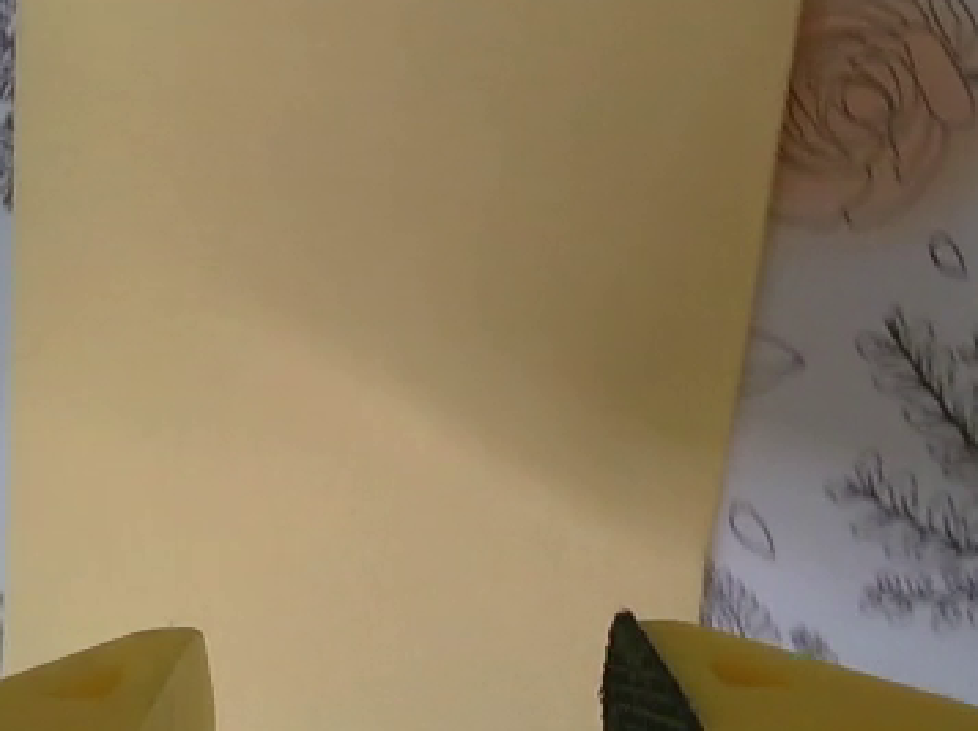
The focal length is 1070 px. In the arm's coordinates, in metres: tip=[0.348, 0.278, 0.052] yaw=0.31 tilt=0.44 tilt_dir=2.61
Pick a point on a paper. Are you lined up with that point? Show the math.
Paper: at (395, 130)
Where the gripper would land: (506, 522)
Offset right in the picture ≈ -0.012 m
Offset up in the picture ≈ 0.048 m
Picture right, in the arm's axes = (cos(yaw), sin(yaw)) = (cos(0.31), sin(0.31)) = (0.952, 0.305)
Picture up, in the arm's axes = (-sin(yaw), cos(yaw)) = (-0.305, 0.952)
Move = offset right · picture right + offset up · picture up = -0.012 · (0.952, 0.305) + 0.048 · (-0.305, 0.952) = (-0.026, 0.042) m
Goal = tip + move = (0.348, 0.278) + (-0.026, 0.042) = (0.322, 0.320) m
Length of the move = √((-0.026)² + 0.042²) = 0.049 m
Lined up (within 0.02 m)? 0.049 ≥ 0.02, so no
